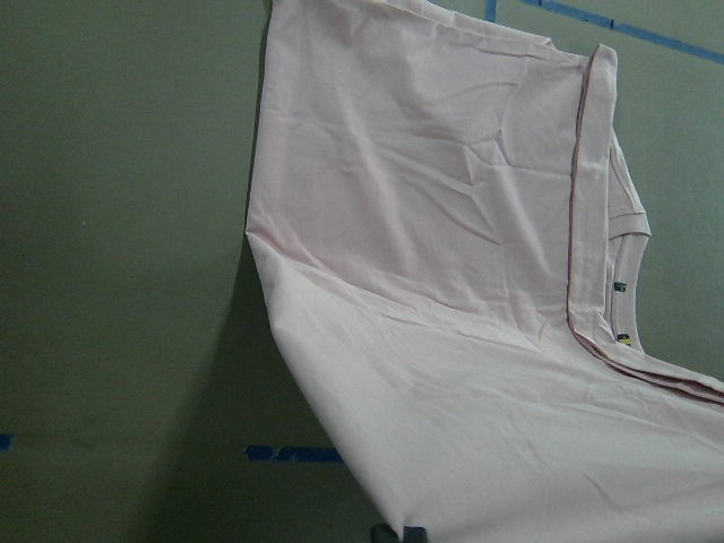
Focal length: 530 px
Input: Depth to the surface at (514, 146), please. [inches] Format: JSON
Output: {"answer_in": 17.6}
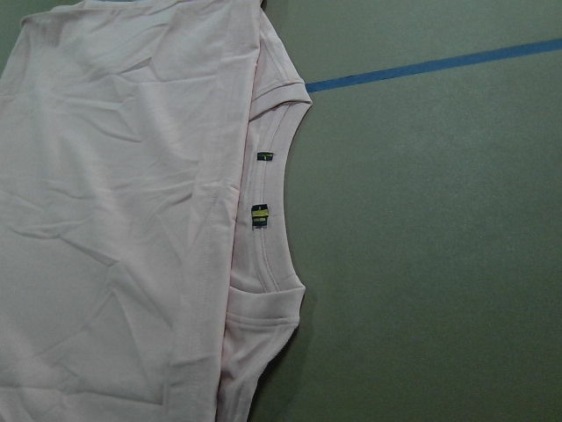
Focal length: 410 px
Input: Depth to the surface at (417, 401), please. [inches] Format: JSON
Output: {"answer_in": 8.5}
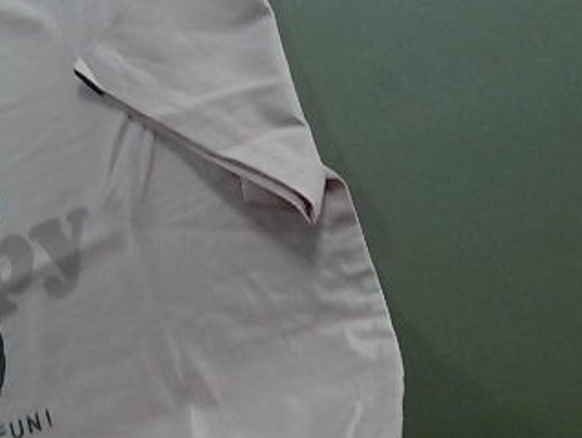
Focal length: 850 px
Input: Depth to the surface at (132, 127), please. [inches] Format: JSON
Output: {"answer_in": 18.8}
